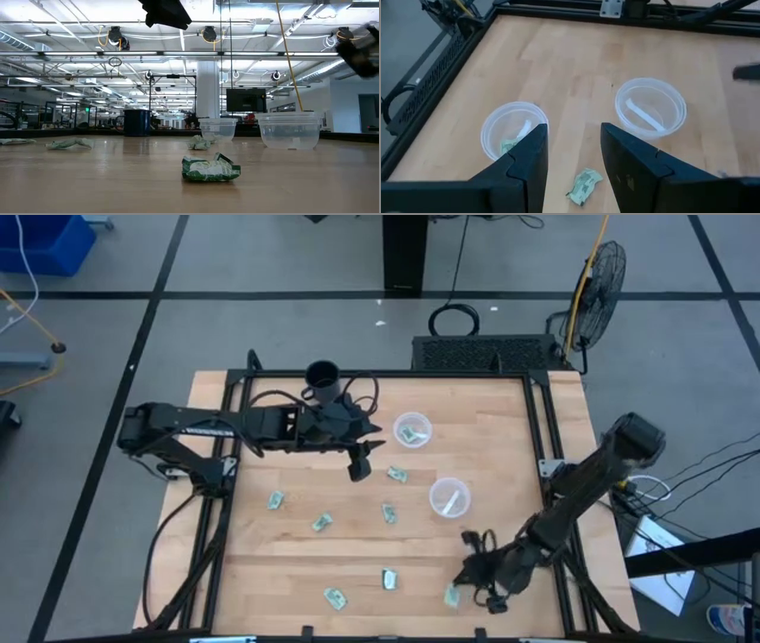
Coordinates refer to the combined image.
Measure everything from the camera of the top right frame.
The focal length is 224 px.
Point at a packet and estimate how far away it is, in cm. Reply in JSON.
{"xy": [584, 185], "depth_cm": 33.4}
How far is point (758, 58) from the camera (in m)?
0.455
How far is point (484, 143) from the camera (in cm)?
33.8
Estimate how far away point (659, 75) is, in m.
0.455
